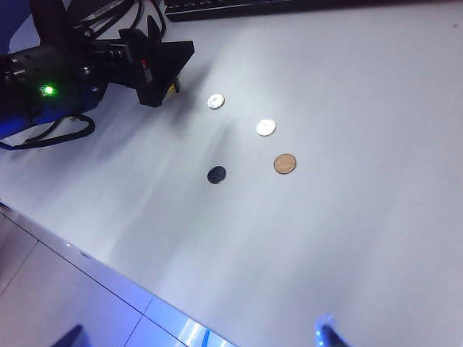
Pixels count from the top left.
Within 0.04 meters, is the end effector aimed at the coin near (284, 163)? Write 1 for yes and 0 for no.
0
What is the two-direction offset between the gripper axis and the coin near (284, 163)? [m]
0.046 right / 0.066 down
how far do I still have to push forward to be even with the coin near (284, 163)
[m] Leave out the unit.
0.224
